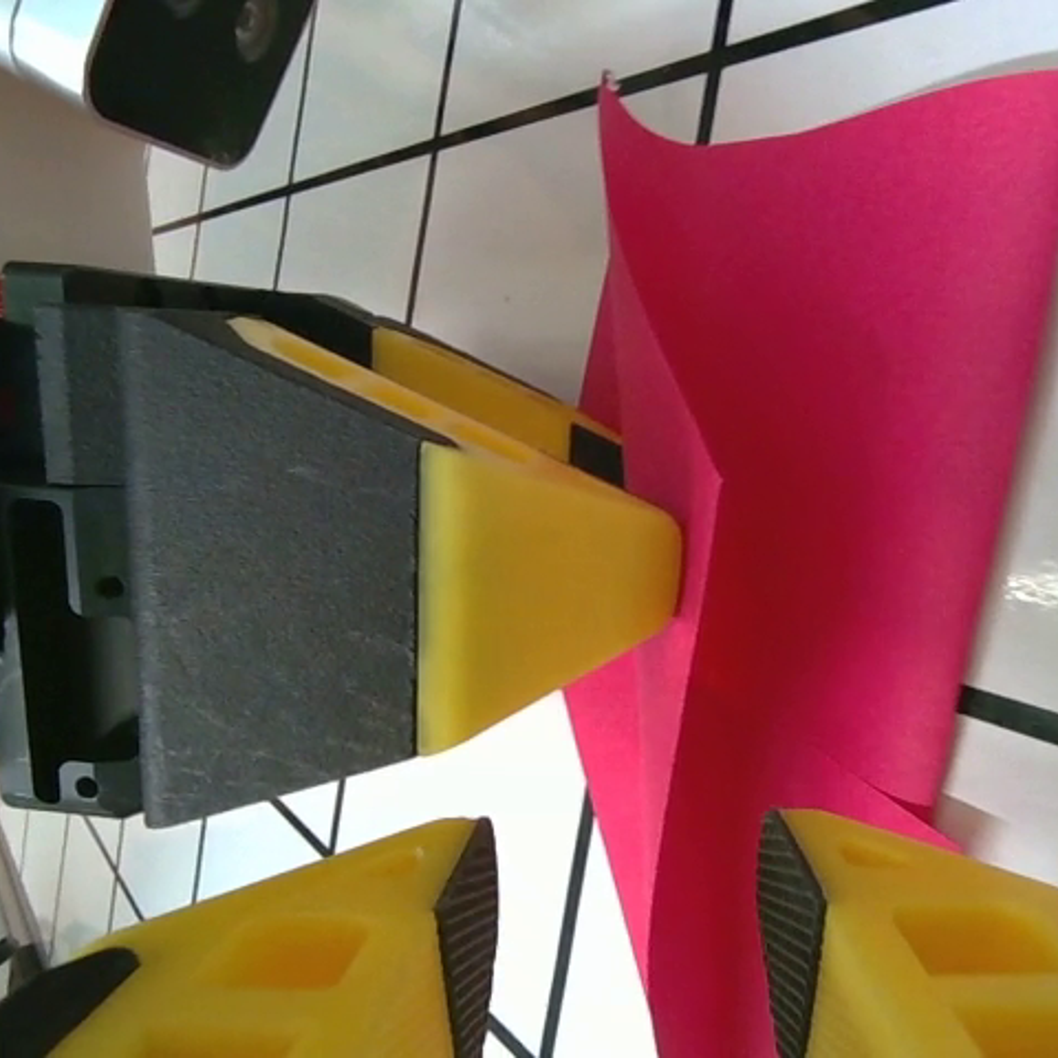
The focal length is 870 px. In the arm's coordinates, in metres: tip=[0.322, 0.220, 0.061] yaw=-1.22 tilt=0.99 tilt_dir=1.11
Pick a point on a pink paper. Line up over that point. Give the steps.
Pink paper: at (823, 320)
Going straight down, the gripper lands at: (870, 814)
Gap right in the picture: about 0.000 m
Gap up in the picture: about 0.076 m
Picture right, in the arm's axes = (cos(yaw), sin(yaw)) = (cos(-1.22), sin(-1.22)) = (0.344, -0.939)
Picture up, in the arm's axes = (-sin(yaw), cos(yaw)) = (0.939, 0.344)
Move = gap right * picture right + gap up * picture up = 0.000 * (0.344, -0.939) + 0.076 * (0.939, 0.344) = (0.071, 0.026) m
New position = tip + move = (0.322, 0.220) + (0.071, 0.026) = (0.393, 0.246) m
Length of the move = sqrt(0.071^2 + 0.026^2) = 0.076 m
Already lined up (within 0.02 m)? 0.076 >= 0.02, so no
